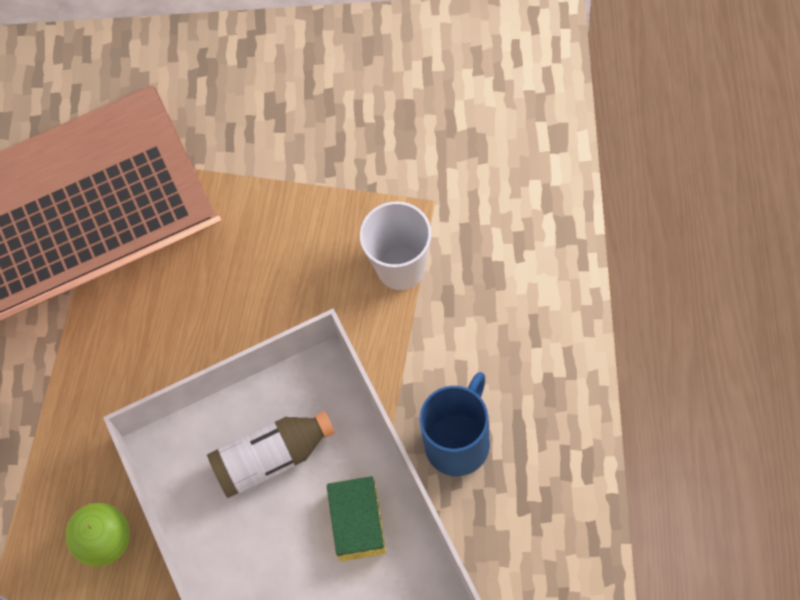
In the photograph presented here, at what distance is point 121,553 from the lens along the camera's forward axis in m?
1.83

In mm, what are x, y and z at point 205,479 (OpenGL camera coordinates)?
(-234, -216, -1891)

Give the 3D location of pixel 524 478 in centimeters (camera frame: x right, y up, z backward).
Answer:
(14.8, -21.2, -186.8)

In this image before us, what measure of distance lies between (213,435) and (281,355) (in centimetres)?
12.7

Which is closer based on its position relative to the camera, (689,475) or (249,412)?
(249,412)

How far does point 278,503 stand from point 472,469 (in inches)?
9.22

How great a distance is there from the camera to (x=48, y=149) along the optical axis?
2064 millimetres

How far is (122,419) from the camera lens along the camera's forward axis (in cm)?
187.2

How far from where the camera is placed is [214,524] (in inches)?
73.60

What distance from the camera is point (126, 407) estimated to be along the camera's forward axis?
1855 millimetres

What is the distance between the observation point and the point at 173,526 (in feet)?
6.14

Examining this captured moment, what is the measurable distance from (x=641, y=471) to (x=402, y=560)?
980mm

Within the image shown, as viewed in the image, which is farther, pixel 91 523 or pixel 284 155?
pixel 284 155

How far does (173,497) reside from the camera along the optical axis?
74.22 inches

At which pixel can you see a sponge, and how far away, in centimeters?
(356, 519), 182.2 centimeters

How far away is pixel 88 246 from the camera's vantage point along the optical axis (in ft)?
6.59

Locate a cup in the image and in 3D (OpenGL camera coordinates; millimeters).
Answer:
[397,243], at (-3, 71, -1978)

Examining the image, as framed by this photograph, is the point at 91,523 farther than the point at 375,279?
No

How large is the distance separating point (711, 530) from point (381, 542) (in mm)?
1035
